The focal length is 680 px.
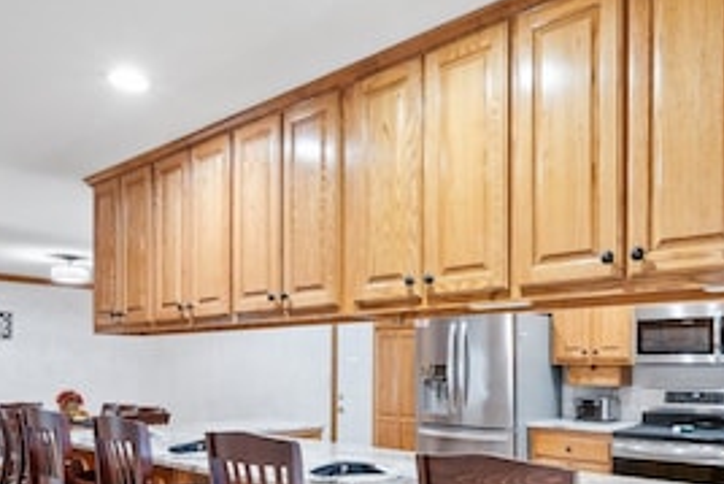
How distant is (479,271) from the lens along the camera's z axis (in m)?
2.12

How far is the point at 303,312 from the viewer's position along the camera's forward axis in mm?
2707

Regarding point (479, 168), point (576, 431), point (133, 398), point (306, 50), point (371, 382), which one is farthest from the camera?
point (133, 398)

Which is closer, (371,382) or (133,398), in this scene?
(371,382)

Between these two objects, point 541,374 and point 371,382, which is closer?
point 541,374

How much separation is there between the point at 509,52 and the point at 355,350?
13.6 ft

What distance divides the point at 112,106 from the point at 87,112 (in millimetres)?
156

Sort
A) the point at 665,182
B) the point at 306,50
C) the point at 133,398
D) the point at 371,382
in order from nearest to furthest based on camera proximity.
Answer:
the point at 665,182 → the point at 306,50 → the point at 371,382 → the point at 133,398

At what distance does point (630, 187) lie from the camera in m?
1.80

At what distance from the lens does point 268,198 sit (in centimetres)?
291

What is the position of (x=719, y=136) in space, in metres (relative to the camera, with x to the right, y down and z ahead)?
(0.89, -0.25, 1.66)

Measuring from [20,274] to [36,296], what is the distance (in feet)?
1.37

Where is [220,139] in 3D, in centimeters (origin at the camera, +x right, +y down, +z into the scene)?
(-60, -42, 324)

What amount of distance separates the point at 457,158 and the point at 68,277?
4956 mm

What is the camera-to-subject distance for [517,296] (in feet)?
6.70

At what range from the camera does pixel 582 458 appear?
3.77m

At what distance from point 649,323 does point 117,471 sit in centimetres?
301

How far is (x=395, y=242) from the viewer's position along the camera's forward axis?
2.36 metres

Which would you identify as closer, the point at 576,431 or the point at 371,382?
the point at 576,431

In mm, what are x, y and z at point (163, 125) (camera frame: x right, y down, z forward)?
(-853, -475, 3309)

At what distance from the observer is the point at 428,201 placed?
7.52 feet

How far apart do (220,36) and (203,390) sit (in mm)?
6217

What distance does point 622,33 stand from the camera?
6.25 feet
